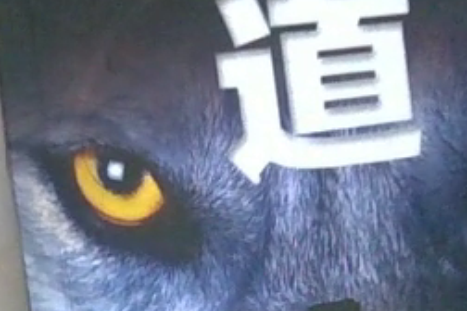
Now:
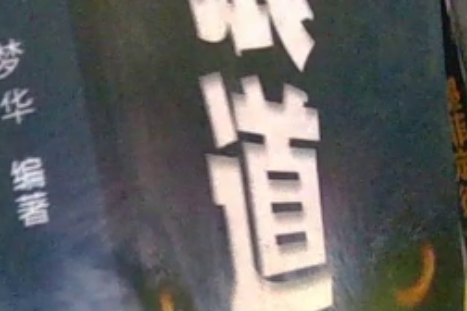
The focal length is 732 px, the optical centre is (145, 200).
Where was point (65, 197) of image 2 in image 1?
moved
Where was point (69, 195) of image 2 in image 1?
moved
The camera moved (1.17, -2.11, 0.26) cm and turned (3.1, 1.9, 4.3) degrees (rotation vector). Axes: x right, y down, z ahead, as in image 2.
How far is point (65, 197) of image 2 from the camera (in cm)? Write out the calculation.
Match in image 1: it moved, so can't triangulate
Depth ≈ 6.6 cm
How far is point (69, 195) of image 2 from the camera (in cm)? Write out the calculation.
Match in image 1: it moved, so can't triangulate
Depth ≈ 6.6 cm
